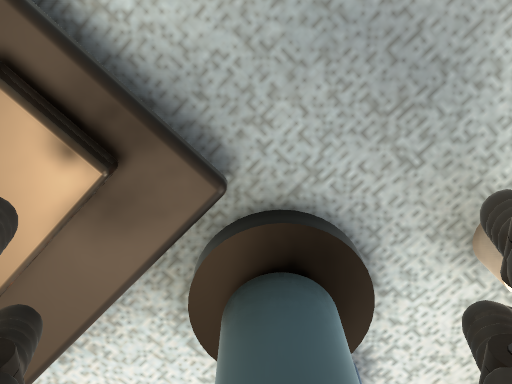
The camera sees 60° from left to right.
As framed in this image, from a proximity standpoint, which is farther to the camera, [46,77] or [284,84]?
[284,84]

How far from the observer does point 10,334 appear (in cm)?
12.5

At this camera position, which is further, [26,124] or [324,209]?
[324,209]

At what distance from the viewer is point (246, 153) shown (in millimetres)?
203

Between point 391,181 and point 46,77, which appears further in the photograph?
point 391,181

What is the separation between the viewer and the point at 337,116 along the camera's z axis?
7.79 inches

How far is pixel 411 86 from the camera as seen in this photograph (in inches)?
7.63

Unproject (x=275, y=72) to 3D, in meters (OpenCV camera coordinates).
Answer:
(0.008, -0.052, 0.191)

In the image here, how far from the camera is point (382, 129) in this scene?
0.656 feet

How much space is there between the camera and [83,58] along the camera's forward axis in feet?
0.55

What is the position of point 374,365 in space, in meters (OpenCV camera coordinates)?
(0.066, 0.096, 0.245)

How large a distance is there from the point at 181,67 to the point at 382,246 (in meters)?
0.13

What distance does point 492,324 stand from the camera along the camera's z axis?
0.13 metres

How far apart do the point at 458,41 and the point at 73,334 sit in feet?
0.71

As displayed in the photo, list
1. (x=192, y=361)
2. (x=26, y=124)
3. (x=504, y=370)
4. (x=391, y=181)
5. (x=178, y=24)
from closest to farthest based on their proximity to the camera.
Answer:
(x=504, y=370) → (x=26, y=124) → (x=178, y=24) → (x=391, y=181) → (x=192, y=361)

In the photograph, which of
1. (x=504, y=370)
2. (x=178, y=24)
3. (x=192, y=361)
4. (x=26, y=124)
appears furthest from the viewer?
(x=192, y=361)

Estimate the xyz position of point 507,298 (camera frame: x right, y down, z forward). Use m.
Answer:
(0.131, 0.056, 0.231)

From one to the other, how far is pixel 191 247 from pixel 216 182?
50 millimetres

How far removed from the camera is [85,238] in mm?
191

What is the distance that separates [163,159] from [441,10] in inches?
5.13

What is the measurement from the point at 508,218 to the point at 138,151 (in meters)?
0.13

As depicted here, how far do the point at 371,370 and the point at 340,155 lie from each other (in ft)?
0.41

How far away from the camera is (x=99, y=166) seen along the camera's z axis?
0.539ft
